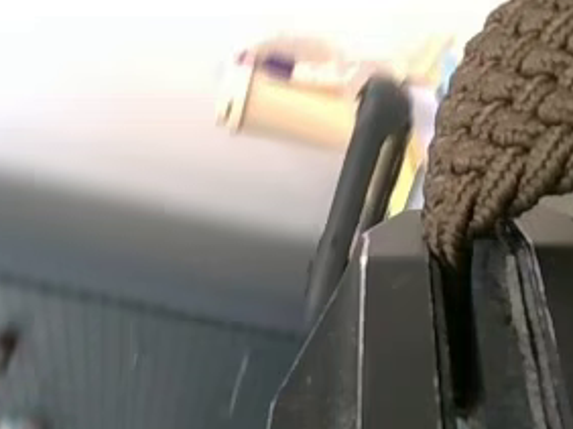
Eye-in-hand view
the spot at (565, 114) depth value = 7 cm
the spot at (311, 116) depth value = 85 cm
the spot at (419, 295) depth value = 7 cm
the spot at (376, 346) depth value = 7 cm
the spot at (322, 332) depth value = 7 cm
